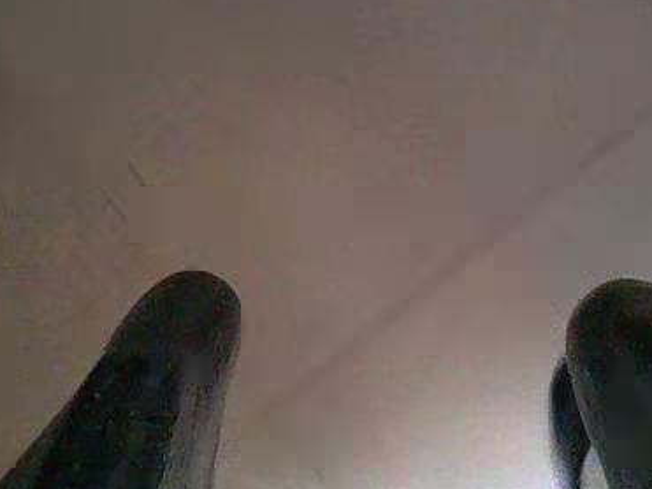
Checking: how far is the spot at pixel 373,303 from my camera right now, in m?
0.659
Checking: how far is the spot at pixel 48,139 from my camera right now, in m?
0.852
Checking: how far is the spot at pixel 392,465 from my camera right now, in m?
0.669
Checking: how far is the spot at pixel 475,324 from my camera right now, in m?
0.637
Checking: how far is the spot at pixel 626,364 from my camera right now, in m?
0.085
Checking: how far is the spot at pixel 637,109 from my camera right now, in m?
0.593
